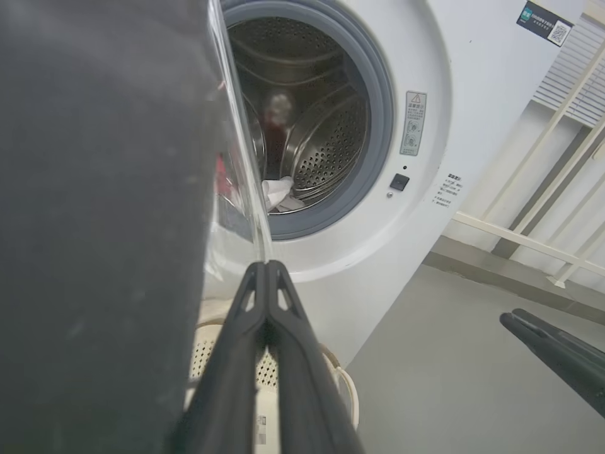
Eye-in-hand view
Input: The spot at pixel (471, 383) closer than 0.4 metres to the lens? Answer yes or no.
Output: no
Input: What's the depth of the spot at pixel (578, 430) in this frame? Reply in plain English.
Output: About 0.820 metres from the camera.
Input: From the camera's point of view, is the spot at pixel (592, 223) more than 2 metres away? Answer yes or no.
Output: no
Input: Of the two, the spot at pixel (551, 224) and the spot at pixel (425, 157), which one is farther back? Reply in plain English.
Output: I think the spot at pixel (551, 224).
